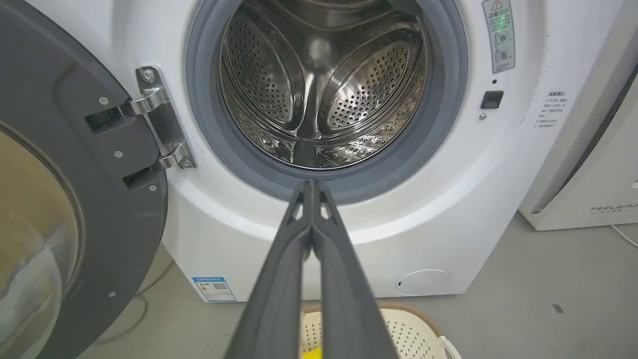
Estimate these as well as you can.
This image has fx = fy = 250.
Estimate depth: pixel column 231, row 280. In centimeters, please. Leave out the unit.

51.2

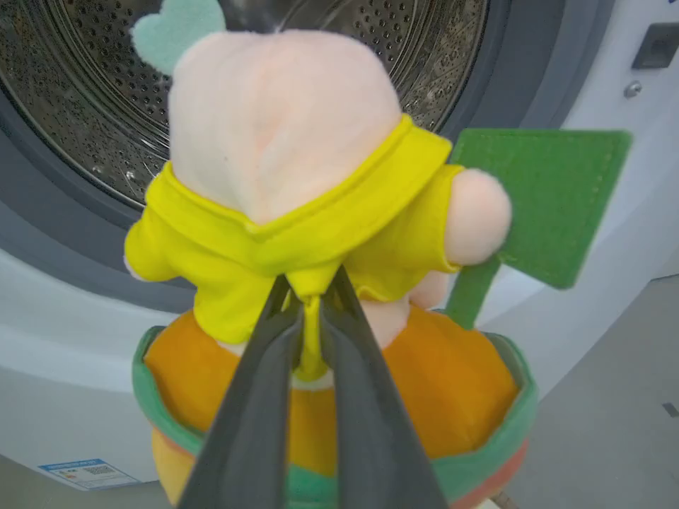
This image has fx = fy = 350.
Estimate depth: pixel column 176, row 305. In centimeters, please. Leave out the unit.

23.8

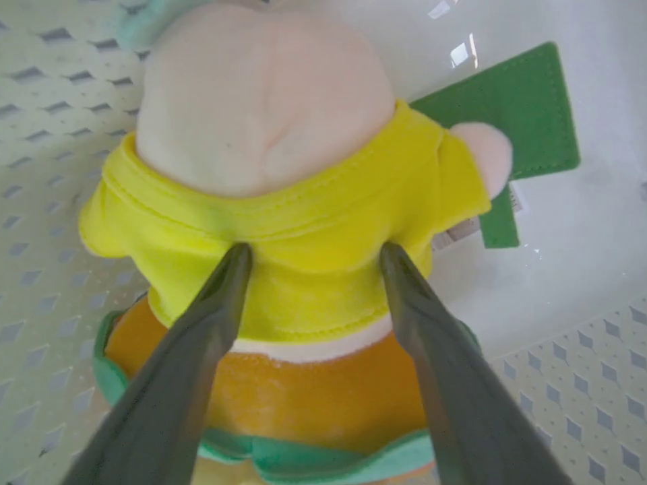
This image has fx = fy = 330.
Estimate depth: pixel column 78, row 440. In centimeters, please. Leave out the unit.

12.7

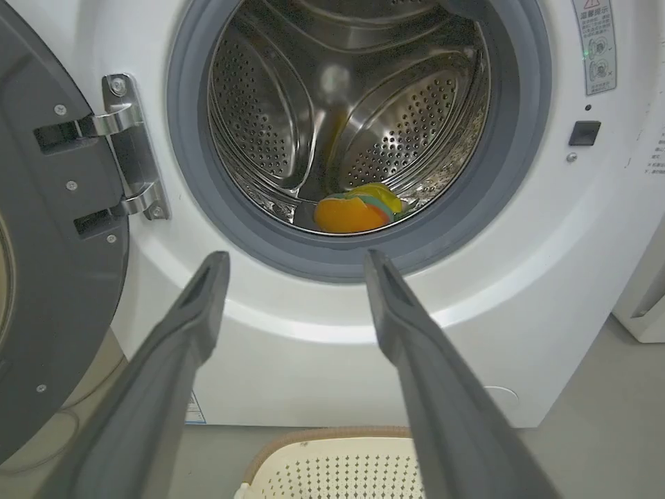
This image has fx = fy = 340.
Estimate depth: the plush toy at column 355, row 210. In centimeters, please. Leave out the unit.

58.6

